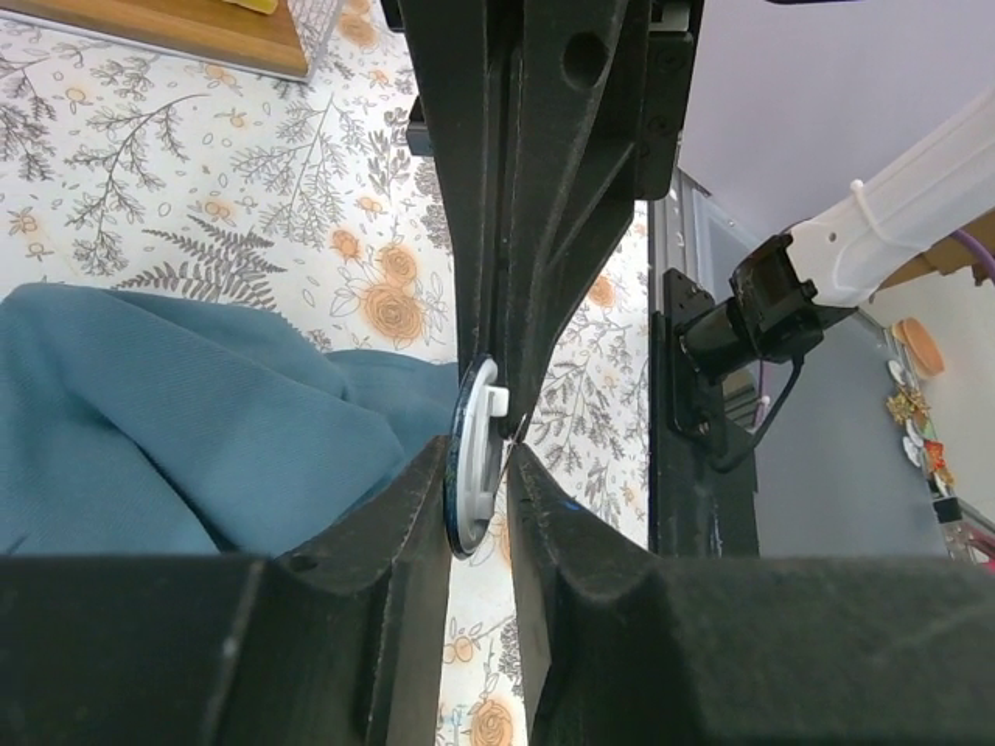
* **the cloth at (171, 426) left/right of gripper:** Left
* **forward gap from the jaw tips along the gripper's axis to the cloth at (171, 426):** 5.7 centimetres
